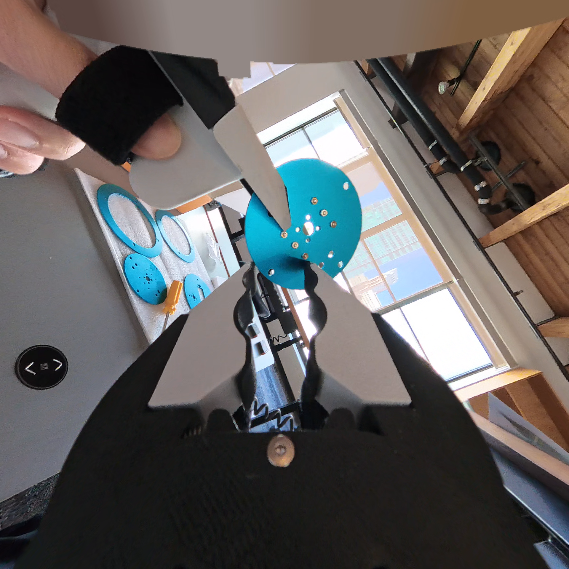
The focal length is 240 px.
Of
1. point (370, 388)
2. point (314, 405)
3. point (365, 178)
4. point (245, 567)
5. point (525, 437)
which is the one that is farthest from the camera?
point (365, 178)

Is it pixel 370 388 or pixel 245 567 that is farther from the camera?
pixel 370 388

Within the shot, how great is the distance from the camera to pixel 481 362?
10.625 ft

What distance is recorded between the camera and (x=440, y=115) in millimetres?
3255

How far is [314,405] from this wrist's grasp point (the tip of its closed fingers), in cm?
27.1

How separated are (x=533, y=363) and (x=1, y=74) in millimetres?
4249

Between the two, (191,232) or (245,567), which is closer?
(245,567)

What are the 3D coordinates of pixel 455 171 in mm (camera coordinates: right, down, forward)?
(2061, -1363, 2885)

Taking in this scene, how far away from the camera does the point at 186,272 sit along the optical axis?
0.468 meters

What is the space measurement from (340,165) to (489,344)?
344.4 centimetres

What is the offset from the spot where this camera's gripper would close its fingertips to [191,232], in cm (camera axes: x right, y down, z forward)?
(-23.0, -11.7, 44.1)

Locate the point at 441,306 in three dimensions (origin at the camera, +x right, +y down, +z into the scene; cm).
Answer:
(225.9, 31.3, 343.0)

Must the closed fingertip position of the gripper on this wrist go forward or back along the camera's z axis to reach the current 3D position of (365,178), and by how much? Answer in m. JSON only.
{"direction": "forward", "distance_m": 3.841}

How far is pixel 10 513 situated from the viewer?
15.5 cm

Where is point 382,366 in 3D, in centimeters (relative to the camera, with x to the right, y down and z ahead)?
(3.0, 2.5, 7.3)

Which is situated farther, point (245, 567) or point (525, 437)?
point (525, 437)

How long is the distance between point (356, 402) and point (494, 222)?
13.875ft

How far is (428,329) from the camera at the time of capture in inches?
134.96

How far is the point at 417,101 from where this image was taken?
2900 millimetres

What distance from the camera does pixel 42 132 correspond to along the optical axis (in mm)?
94

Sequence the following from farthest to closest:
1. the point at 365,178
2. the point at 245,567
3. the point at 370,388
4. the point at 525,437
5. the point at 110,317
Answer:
the point at 365,178 → the point at 525,437 → the point at 110,317 → the point at 370,388 → the point at 245,567

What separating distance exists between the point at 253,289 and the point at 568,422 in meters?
4.097

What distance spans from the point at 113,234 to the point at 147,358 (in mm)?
314

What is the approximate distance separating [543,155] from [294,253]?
3.489 meters

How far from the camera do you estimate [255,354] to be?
2.163ft

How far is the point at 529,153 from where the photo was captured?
7.878 ft

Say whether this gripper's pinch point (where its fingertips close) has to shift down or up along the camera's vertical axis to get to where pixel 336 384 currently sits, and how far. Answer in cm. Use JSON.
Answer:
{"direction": "down", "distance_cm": 4.1}
